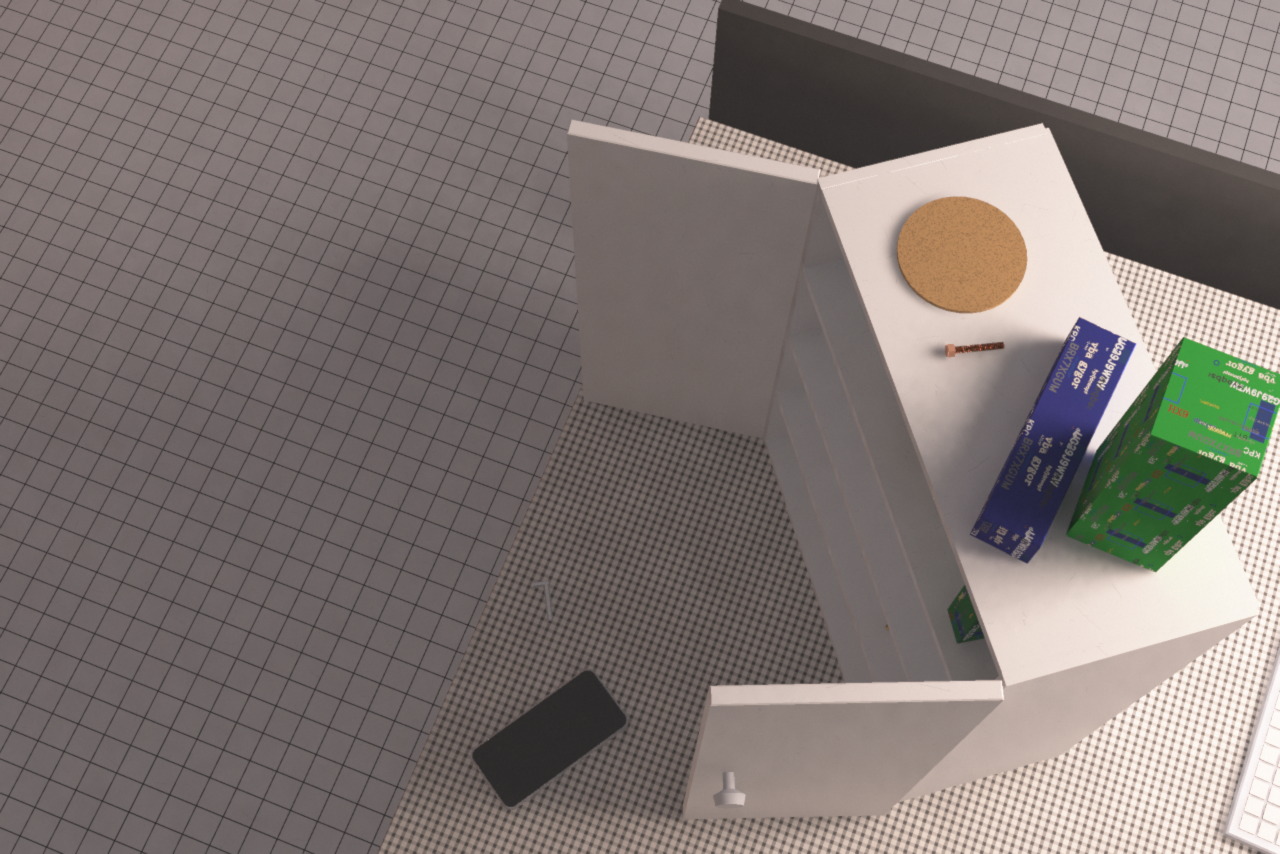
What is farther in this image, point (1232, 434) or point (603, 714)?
point (603, 714)

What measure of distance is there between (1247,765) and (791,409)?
1.939 ft

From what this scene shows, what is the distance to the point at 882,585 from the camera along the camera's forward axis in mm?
1407

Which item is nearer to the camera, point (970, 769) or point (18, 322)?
point (970, 769)

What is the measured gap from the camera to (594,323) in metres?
1.58

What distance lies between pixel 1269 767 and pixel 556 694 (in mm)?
732

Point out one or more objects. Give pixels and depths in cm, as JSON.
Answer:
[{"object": "coaster", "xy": [962, 254], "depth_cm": 122.2}, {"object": "hex key", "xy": [547, 597], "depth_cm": 168.5}]

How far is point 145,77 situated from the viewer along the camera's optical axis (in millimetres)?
2666

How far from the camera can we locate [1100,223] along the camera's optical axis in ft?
6.37

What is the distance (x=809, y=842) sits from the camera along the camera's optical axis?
1597 mm

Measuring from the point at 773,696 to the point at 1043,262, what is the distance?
1.326 ft

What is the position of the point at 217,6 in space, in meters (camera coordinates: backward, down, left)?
(-2.721, -0.723, 0.726)

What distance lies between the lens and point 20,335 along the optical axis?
8.154 feet

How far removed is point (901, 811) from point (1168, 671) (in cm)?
42.5

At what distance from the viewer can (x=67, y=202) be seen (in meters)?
2.58

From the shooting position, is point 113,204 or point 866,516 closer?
point 866,516

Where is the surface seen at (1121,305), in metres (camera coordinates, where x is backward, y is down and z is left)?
(-1.211, -0.093, -0.369)

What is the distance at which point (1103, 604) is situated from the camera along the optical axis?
3.684ft
